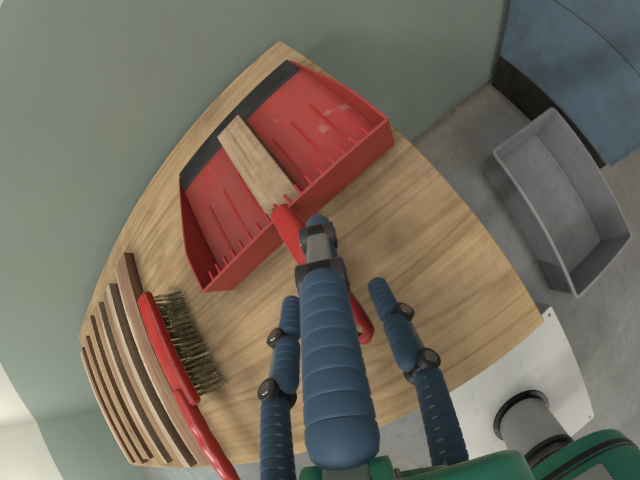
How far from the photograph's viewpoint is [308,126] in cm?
26.4

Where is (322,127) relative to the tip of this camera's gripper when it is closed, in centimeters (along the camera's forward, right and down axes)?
(8.4, -0.5, -15.3)

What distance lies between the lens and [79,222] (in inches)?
14.66

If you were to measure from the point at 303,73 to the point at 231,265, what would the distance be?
0.251 meters

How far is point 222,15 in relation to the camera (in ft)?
0.841

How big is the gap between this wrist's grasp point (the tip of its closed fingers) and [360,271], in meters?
0.065

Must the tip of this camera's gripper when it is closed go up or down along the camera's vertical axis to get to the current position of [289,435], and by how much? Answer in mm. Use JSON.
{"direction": "down", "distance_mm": 63}

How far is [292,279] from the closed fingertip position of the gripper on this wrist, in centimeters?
9.1

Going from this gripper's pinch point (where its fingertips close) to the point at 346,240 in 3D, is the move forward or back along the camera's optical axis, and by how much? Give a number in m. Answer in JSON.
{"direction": "forward", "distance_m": 0.066}

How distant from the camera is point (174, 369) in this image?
23.9 centimetres

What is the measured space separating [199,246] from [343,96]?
239mm

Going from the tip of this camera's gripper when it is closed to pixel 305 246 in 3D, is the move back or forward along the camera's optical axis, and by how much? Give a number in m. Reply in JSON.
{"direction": "back", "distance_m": 0.049}

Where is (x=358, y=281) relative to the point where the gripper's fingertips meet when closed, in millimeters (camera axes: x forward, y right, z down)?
(57, 28, 9)

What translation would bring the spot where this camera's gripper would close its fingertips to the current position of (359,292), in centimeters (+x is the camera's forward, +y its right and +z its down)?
(5.6, 2.9, 1.9)

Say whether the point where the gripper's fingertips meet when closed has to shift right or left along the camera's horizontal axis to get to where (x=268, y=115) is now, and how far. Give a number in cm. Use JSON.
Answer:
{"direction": "left", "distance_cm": 7.3}

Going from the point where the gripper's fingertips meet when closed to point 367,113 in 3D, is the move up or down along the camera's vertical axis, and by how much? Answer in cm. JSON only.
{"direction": "up", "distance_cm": 14.9}

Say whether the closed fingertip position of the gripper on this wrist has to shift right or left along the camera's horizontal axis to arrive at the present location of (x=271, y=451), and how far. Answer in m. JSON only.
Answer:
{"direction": "left", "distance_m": 0.029}

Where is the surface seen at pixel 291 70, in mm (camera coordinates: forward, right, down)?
(281, -38, -225)

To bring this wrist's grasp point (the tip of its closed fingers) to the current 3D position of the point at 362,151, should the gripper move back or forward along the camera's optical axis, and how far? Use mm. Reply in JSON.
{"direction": "forward", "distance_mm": 31}

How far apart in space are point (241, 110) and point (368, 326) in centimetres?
31.4
